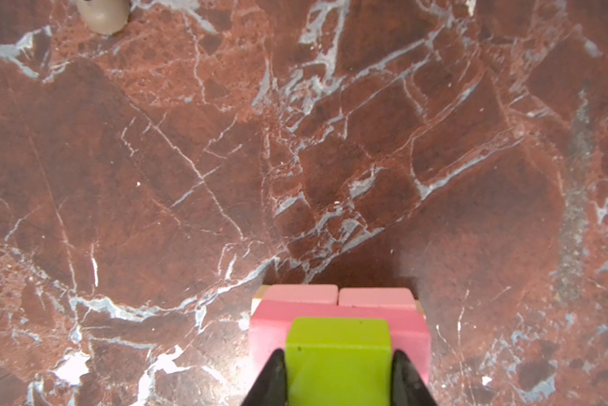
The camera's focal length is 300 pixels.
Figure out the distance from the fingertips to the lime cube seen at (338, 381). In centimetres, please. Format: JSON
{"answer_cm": 1.0}
